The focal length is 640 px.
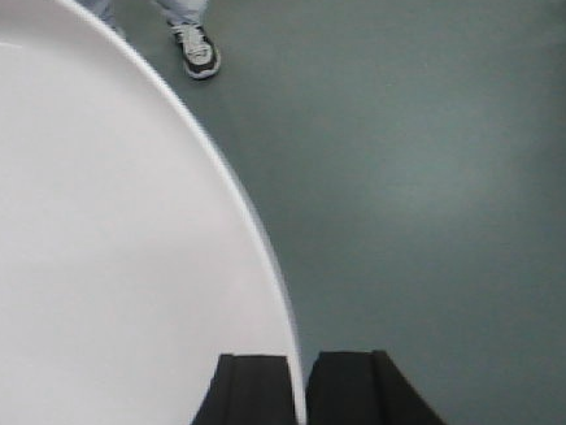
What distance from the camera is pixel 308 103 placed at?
5.694ft

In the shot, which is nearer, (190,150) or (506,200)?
(190,150)

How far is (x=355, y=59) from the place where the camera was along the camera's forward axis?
1.822 metres

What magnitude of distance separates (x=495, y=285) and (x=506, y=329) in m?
0.103

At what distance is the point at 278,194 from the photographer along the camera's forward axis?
1556 mm

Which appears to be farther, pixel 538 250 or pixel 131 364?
pixel 538 250

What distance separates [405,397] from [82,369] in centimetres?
9.0

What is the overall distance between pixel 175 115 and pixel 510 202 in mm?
1444

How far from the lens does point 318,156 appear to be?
1.614 meters

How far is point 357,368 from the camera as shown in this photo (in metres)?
0.105

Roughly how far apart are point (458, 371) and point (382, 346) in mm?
156

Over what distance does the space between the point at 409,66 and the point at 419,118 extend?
0.660ft

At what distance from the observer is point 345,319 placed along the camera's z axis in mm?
1336

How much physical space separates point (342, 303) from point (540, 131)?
0.684 meters

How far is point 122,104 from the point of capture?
5.56 inches

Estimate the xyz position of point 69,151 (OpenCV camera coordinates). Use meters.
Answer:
(-0.049, -0.014, 0.149)

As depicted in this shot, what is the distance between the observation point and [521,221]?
4.697ft

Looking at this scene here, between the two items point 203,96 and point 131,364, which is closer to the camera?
point 131,364

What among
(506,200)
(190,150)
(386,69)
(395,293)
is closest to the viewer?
(190,150)

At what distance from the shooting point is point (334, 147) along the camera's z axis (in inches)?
64.12

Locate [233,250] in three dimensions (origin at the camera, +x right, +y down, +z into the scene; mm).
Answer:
(-11, 8, 139)

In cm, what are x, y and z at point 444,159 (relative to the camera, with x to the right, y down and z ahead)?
(39.5, -13.1, 156.4)

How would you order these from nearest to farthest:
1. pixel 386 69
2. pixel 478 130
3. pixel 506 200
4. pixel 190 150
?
pixel 190 150 → pixel 506 200 → pixel 478 130 → pixel 386 69
